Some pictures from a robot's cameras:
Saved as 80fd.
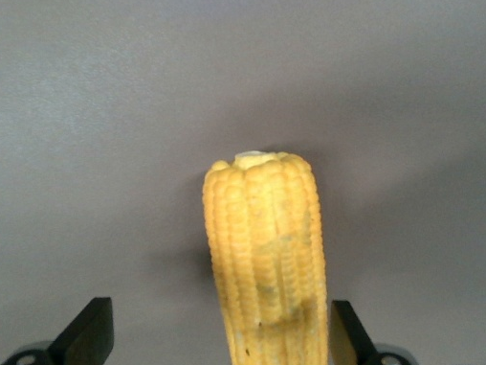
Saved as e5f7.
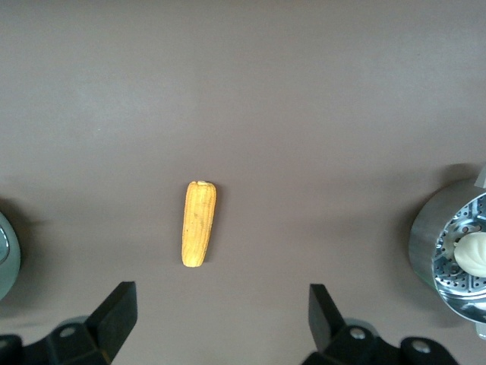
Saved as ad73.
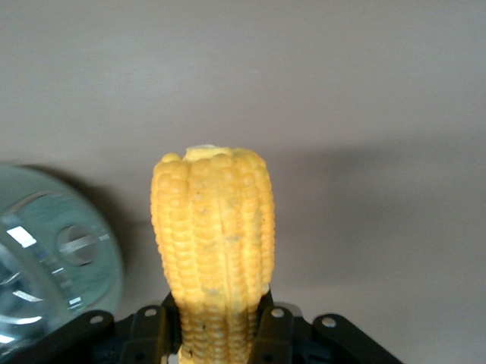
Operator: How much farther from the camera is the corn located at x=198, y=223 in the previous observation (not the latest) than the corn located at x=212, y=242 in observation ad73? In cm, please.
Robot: 39 centimeters
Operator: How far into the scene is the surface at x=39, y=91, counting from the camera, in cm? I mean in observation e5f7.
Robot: About 51 centimeters
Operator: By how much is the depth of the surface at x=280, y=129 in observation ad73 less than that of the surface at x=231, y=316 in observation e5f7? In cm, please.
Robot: 26 centimeters
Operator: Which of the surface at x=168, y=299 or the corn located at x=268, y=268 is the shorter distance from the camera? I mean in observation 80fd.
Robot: The corn located at x=268, y=268
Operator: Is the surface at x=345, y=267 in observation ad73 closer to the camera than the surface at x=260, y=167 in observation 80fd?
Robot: No
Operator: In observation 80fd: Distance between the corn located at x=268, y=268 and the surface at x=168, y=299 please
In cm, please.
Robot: About 8 centimeters
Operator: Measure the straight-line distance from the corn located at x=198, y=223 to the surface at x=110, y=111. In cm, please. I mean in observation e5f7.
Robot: About 25 centimeters
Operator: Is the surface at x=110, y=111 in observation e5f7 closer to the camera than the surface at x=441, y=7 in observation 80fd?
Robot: No
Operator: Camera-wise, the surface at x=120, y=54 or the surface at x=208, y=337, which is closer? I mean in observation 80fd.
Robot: The surface at x=120, y=54
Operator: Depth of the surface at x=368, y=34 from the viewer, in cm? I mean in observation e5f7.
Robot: About 48 centimeters
